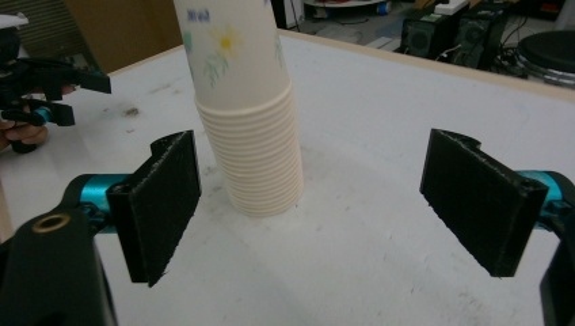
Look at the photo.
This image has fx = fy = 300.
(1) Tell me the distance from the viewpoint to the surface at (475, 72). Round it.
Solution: roughly 40 cm
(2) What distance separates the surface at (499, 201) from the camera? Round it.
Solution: roughly 7 cm
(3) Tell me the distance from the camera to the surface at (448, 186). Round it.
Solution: roughly 9 cm
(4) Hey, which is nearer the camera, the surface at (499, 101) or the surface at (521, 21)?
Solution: the surface at (499, 101)
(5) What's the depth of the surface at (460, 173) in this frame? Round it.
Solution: roughly 9 cm
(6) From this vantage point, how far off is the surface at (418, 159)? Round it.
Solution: roughly 29 cm
